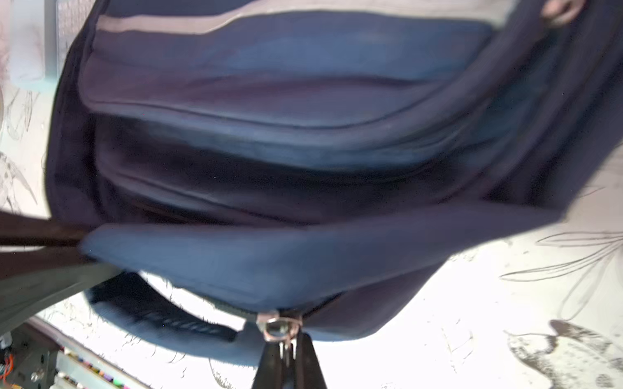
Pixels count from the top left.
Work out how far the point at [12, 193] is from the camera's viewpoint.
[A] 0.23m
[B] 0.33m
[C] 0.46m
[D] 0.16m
[B] 0.33m
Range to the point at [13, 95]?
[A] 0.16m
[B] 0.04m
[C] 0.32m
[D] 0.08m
[C] 0.32m
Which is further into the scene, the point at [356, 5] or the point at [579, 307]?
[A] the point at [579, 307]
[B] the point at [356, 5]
[A] the point at [579, 307]
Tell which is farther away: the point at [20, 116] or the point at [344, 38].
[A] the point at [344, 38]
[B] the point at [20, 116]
[B] the point at [20, 116]
